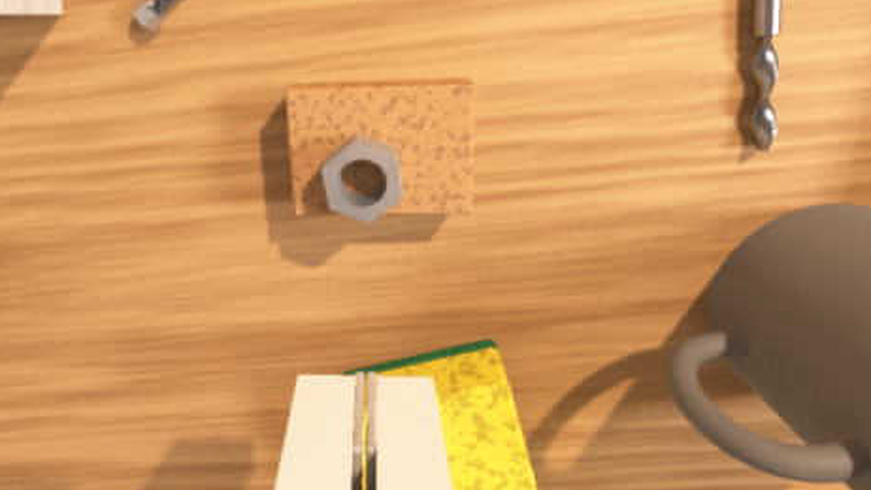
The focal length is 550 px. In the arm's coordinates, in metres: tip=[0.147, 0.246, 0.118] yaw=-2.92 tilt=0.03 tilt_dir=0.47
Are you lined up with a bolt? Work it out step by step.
Bolt: at (161, 2)
Going straight down, the gripper lands at: (375, 240)
Error right in the image ≈ -0.080 m
Error up in the image ≈ 0.095 m
Image right, in the arm's axes = (cos(yaw), sin(yaw)) = (cos(-2.92), sin(-2.92)) = (-0.976, -0.220)
Image up, in the arm's axes = (-sin(yaw), cos(yaw)) = (0.220, -0.976)
Move = error right × image right + error up × image up = -0.080 × (-0.976, -0.220) + 0.095 × (0.220, -0.976) = (0.099, -0.075) m
Target = tip + move = (0.147, 0.246) + (0.099, -0.075) = (0.246, 0.171) m
Length of the move = √(0.099² + (-0.075)²) = 0.124 m
Lined up (within 0.02 m)? 0.124 ≥ 0.02, so no
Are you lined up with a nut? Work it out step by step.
Nut: at (353, 200)
Going straight down, the gripper lands at: (375, 240)
Error right in the image ≈ -0.008 m
Error up in the image ≈ 0.028 m
Image right, in the arm's axes = (cos(yaw), sin(yaw)) = (cos(-2.92), sin(-2.92)) = (-0.976, -0.220)
Image up, in the arm's axes = (-sin(yaw), cos(yaw)) = (0.220, -0.976)
Move = error right × image right + error up × image up = -0.008 × (-0.976, -0.220) + 0.028 × (0.220, -0.976) = (0.014, -0.026) m
Target = tip + move = (0.147, 0.246) + (0.014, -0.026) = (0.161, 0.220) m
Length of the move = √(0.014² + (-0.026)²) = 0.030 m
Lined up (within 0.02 m)? 0.030 ≥ 0.02, so no
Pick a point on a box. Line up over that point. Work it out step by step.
Box: at (394, 121)
Going straight down, the gripper lands at: (375, 240)
Error right in the image ≈ 0.006 m
Error up in the image ≈ 0.055 m
Image right, in the arm's axes = (cos(yaw), sin(yaw)) = (cos(-2.92), sin(-2.92)) = (-0.976, -0.220)
Image up, in the arm's axes = (-sin(yaw), cos(yaw)) = (0.220, -0.976)
Move = error right × image right + error up × image up = 0.006 × (-0.976, -0.220) + 0.055 × (0.220, -0.976) = (0.006, -0.055) m
Target = tip + move = (0.147, 0.246) + (0.006, -0.055) = (0.153, 0.191) m
Length of the move = √(0.006² + (-0.055)²) = 0.055 m
Lined up to begin with (within 0.02 m)? 0.055 ≥ 0.02, so no
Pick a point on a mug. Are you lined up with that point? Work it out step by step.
Mug: at (845, 364)
Going straight down, the gripper lands at: (375, 240)
Error right in the image ≈ 0.142 m
Error up in the image ≈ -0.008 m
Image right, in the arm's axes = (cos(yaw), sin(yaw)) = (cos(-2.92), sin(-2.92)) = (-0.976, -0.220)
Image up, in the arm's axes = (-sin(yaw), cos(yaw)) = (0.220, -0.976)
Move = error right × image right + error up × image up = 0.142 × (-0.976, -0.220) + (-0.008) × (0.220, -0.976) = (-0.140, -0.023) m
Target = tip + move = (0.147, 0.246) + (-0.140, -0.023) = (0.007, 0.223) m
Length of the move = √((-0.140)² + (-0.023)²) = 0.142 m
Lined up (within 0.02 m)? 0.142 ≥ 0.02, so no
